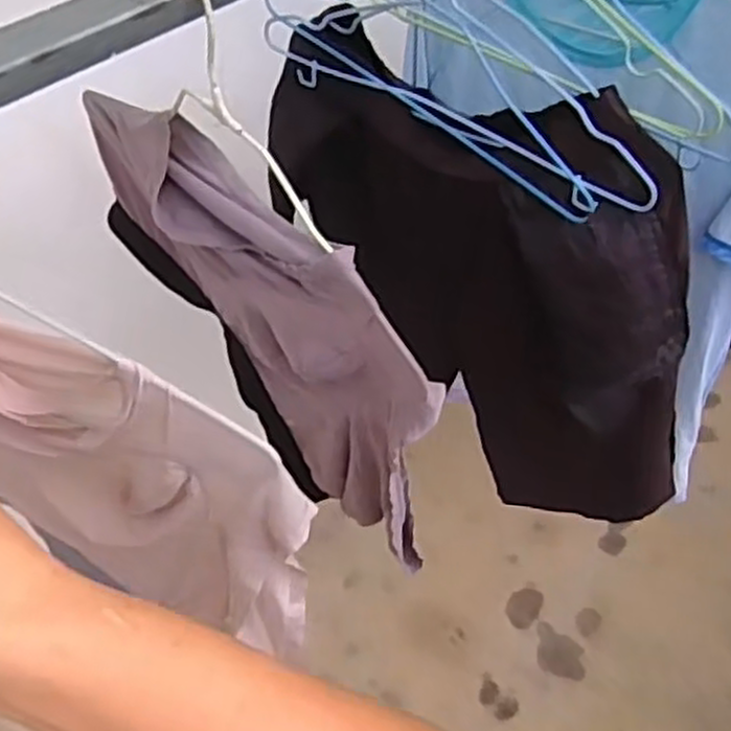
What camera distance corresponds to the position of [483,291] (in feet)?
2.59

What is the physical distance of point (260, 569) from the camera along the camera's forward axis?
57.3 cm

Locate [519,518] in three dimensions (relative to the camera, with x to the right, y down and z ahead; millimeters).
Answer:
(301, 296, 1595)

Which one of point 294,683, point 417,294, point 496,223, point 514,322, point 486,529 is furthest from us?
point 486,529

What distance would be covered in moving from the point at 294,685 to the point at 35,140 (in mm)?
856

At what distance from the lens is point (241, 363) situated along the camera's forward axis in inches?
28.47

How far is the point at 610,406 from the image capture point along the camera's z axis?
0.74m

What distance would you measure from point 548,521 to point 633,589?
20.0 centimetres

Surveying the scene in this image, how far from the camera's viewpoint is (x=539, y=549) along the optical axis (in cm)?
153.1

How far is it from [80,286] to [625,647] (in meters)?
1.05

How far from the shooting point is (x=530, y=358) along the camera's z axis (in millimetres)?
790

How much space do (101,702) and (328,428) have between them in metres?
0.43

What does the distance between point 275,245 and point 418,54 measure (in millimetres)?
451

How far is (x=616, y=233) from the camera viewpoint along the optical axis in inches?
24.77

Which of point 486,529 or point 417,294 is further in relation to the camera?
point 486,529

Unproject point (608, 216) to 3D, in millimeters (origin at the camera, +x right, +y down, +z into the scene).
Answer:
(192, -117, 627)

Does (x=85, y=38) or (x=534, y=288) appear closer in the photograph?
(x=85, y=38)

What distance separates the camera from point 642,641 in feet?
4.55

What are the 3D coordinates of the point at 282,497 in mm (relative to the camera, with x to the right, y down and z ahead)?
(-50, 80, 509)

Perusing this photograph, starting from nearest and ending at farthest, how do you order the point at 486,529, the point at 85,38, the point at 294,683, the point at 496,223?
1. the point at 294,683
2. the point at 85,38
3. the point at 496,223
4. the point at 486,529

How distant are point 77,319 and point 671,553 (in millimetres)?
1073

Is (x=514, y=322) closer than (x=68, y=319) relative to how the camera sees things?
Yes

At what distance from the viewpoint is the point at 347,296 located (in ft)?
1.68
